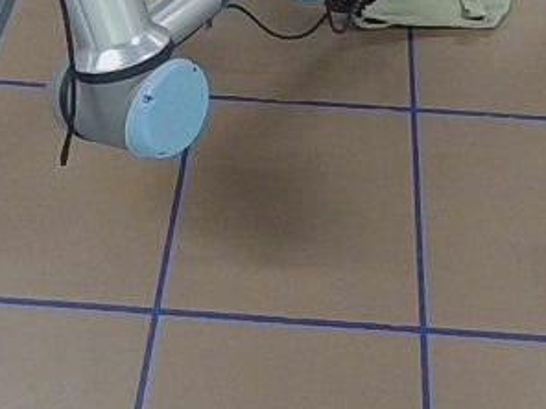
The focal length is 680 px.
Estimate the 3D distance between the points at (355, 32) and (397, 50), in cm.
9.3
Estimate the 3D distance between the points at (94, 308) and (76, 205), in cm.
18.2
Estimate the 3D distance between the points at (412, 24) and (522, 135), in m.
0.31
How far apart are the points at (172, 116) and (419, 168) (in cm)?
54.3
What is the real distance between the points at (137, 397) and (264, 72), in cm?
60.4
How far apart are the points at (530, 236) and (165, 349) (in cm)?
59.5
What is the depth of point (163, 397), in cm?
95.2
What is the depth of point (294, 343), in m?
0.99
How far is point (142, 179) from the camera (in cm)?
115.1
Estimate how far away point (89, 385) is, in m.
0.96
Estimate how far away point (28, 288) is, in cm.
104.1
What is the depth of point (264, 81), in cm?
126.9
